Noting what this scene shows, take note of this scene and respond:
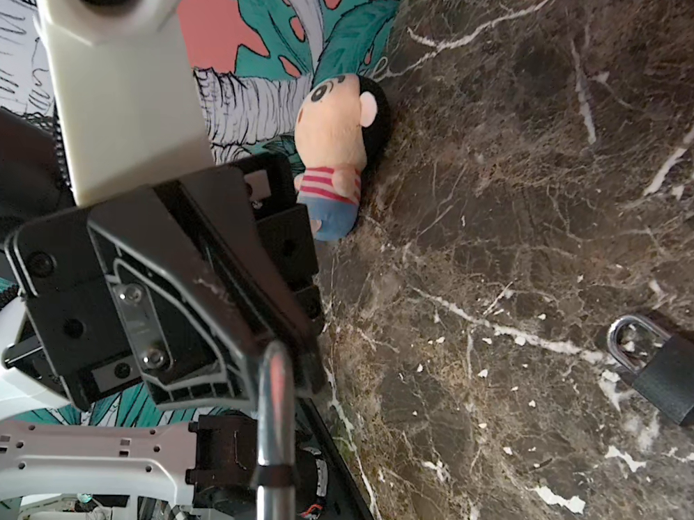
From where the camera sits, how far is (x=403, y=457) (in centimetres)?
40.2

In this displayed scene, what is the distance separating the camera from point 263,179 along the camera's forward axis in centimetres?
18.0

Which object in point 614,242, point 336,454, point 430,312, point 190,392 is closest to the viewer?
point 190,392

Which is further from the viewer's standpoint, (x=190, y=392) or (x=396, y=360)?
(x=396, y=360)

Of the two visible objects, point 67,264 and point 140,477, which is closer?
point 67,264

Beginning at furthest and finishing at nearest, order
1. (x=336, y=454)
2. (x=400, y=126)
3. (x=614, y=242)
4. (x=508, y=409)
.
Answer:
(x=400, y=126), (x=336, y=454), (x=508, y=409), (x=614, y=242)

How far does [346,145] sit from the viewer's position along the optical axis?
0.543 metres

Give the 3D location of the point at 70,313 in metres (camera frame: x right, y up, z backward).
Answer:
(-0.095, -0.017, -0.147)

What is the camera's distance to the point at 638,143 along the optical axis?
318mm

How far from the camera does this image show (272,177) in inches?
7.11

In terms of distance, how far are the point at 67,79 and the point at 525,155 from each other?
332 millimetres

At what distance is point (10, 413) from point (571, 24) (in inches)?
18.37

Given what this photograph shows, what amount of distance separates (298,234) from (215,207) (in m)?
0.059

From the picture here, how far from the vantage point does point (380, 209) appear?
54.7cm

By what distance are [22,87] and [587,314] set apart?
2.054ft

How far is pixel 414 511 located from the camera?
37.3 centimetres

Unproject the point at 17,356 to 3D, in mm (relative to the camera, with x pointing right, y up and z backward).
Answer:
(-194, -52, -242)

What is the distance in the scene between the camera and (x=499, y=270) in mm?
377

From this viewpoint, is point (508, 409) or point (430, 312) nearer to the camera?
point (508, 409)

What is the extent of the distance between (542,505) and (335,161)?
0.378 metres

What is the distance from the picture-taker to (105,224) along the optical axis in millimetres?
122

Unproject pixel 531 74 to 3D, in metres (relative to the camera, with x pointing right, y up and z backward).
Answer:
(0.135, 0.128, -0.408)

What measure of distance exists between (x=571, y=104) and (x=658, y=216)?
0.355 ft
